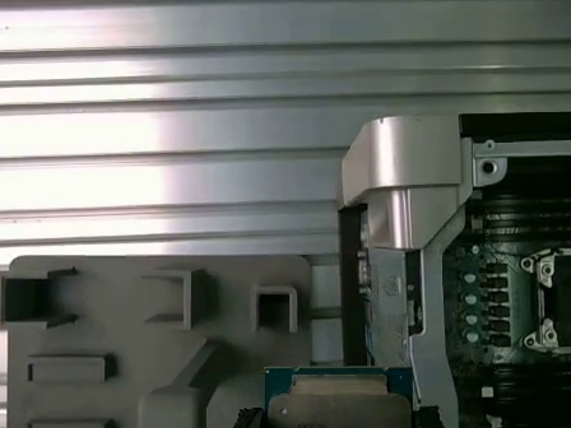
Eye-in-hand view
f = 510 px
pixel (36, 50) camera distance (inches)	15.3
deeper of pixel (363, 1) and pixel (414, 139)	pixel (363, 1)
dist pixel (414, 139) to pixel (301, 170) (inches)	6.9
